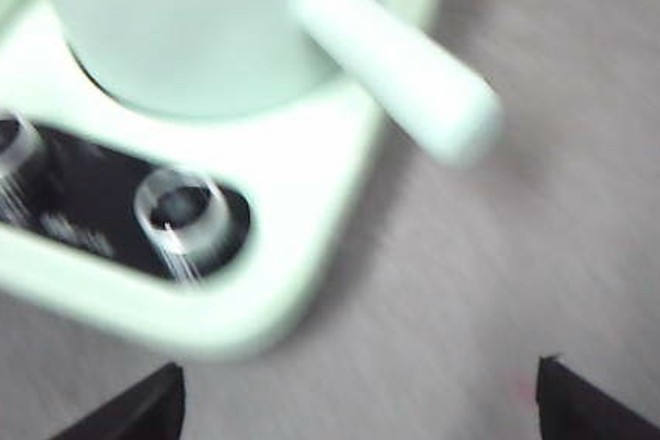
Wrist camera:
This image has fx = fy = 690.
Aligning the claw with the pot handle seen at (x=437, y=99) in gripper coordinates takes 2.6 cm right and 2.4 cm up.
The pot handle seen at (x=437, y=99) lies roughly 13.6 cm from the fingertips.
